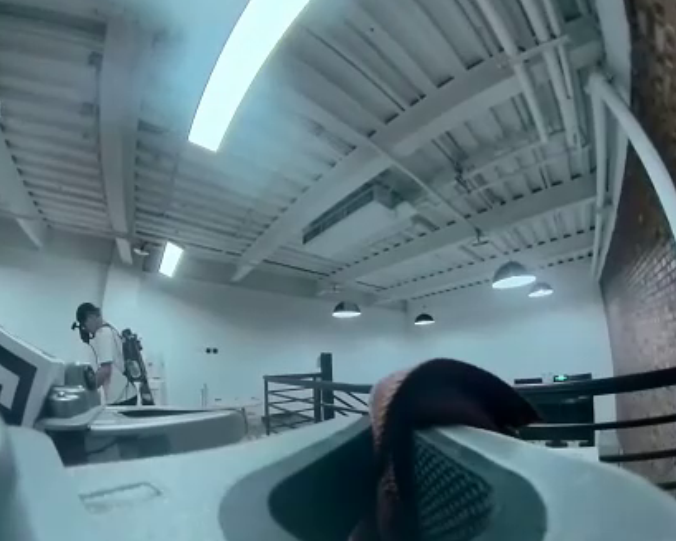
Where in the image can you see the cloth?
[425, 394]

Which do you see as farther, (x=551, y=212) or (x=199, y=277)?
(x=199, y=277)

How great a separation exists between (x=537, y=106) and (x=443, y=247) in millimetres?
2404

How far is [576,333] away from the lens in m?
3.608

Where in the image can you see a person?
(103,349)

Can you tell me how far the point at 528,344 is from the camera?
4.286m

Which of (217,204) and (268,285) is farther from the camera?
(268,285)

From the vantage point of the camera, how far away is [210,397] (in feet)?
13.232

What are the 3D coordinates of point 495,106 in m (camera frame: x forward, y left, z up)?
(1.585, -1.184, 1.366)

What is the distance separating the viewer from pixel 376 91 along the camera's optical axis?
5.486 feet

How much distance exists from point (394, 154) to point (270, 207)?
1.830 m

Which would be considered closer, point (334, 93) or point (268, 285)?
point (334, 93)

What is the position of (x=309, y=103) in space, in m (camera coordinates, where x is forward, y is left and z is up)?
(1.783, 0.255, 1.273)

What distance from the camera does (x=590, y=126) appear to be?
4.038 feet

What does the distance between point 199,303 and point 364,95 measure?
166.76 inches

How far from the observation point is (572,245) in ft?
10.592

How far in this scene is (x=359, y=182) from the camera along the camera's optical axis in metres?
2.209

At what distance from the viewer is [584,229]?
2.995 m

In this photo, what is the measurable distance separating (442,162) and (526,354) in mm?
4685
